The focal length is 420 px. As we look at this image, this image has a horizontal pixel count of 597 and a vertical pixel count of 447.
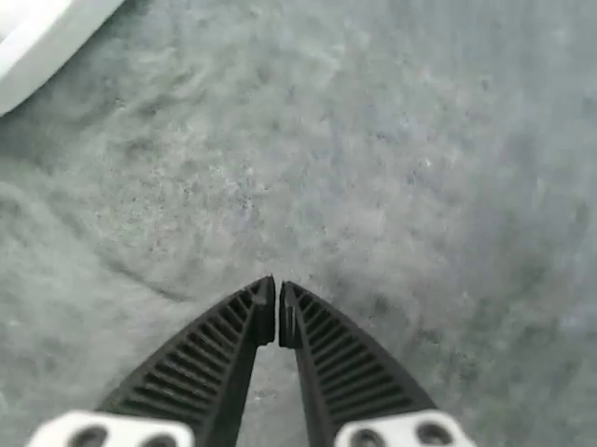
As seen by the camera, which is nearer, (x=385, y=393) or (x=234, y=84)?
(x=385, y=393)

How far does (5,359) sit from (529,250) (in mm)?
208

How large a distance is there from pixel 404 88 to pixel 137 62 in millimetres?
129

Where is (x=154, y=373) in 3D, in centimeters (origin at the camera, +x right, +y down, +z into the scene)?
(-3.3, 3.2, 9.0)

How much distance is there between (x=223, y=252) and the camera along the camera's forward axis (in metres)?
0.170

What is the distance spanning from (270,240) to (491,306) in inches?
3.59

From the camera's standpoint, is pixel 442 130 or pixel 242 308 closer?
pixel 242 308

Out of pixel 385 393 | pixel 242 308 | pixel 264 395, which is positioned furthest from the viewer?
pixel 264 395

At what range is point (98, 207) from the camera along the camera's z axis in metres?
0.176

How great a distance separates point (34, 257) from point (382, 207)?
0.143 metres

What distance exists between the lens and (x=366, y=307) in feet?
0.540

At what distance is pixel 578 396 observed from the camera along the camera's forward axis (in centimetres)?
15.5

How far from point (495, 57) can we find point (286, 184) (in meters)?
0.127

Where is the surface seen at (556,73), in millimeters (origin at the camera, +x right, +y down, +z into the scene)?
(124, -75, 210)

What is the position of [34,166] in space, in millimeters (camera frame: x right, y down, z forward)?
(-118, -25, 182)

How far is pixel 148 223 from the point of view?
0.571 ft

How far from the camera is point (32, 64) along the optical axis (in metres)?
0.188

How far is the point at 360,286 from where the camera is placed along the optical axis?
16.8 centimetres

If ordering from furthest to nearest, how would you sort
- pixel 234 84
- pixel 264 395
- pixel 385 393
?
pixel 234 84 → pixel 264 395 → pixel 385 393

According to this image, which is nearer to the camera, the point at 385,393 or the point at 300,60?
the point at 385,393

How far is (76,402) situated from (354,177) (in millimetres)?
137

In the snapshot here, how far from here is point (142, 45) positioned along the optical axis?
206 millimetres

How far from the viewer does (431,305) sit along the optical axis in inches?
6.52
